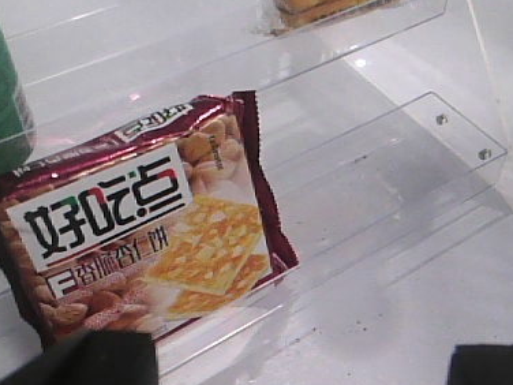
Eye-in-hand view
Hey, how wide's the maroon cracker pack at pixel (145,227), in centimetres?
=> Around 13.4 centimetres.
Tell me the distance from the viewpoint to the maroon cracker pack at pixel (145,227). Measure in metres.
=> Around 0.327 metres.
